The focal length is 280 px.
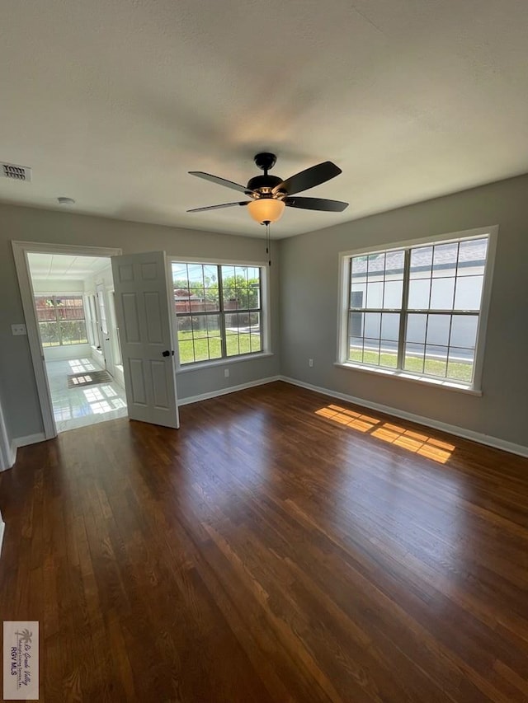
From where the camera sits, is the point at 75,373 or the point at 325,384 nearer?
the point at 325,384

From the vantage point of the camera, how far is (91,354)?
27.3 ft

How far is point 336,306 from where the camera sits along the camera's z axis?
4.23 metres

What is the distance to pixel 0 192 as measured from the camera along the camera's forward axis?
2559 millimetres

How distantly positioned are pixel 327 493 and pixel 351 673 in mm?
1133

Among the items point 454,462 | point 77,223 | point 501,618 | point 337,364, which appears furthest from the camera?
point 337,364

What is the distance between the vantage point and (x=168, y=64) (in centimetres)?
124

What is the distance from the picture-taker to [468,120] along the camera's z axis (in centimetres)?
169

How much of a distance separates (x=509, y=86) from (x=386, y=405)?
10.4 ft

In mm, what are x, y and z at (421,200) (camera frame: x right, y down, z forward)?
(1737, -1669, 3133)

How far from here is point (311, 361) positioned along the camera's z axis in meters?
4.78

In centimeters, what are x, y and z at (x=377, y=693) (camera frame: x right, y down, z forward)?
(45, 135, 112)

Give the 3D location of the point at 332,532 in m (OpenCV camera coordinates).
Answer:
(0.46, 1.22, 1.90)

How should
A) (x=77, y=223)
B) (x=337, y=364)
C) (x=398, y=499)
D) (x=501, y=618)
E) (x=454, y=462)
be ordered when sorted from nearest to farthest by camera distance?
1. (x=501, y=618)
2. (x=398, y=499)
3. (x=454, y=462)
4. (x=77, y=223)
5. (x=337, y=364)

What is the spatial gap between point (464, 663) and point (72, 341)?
969 cm

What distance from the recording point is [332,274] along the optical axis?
423 cm

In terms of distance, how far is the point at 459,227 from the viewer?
2918 millimetres

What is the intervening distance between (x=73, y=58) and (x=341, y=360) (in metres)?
3.96

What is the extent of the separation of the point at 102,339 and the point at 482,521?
7.12 metres

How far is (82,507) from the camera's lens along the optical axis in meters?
2.19

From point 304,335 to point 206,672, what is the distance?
4.09 m

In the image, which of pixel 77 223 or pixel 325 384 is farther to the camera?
pixel 325 384
